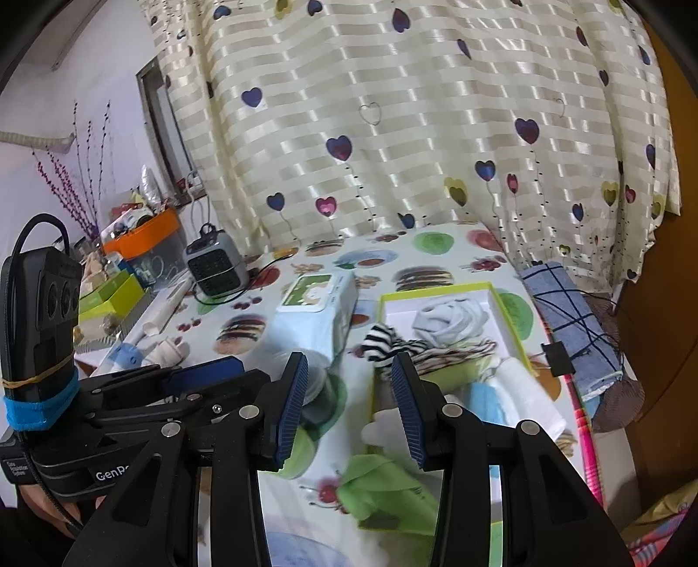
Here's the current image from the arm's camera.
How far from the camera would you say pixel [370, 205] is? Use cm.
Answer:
63.2 cm.
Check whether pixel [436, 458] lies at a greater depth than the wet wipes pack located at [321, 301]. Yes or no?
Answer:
No.
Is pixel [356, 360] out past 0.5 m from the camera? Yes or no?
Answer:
No.
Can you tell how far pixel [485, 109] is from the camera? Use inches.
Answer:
15.8 in.
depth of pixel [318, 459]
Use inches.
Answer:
8.7 in.
